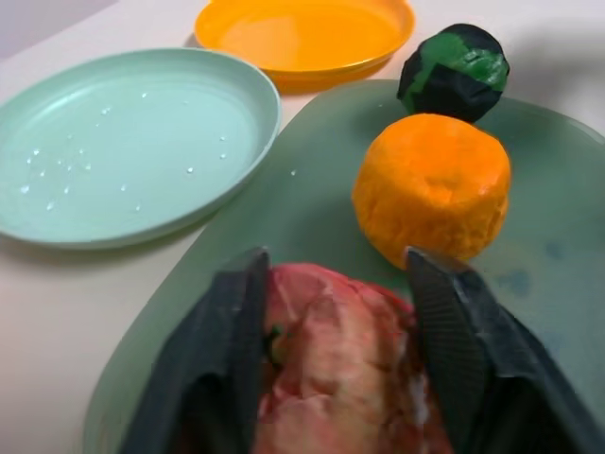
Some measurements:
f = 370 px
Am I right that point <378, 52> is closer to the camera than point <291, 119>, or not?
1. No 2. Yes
1
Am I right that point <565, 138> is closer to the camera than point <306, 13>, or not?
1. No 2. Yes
2
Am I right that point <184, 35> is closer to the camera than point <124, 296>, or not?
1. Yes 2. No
2
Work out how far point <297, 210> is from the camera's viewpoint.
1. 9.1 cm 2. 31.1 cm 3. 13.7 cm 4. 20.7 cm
4
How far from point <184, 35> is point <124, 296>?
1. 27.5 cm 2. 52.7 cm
1
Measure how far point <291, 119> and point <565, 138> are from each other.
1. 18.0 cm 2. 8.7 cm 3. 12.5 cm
1
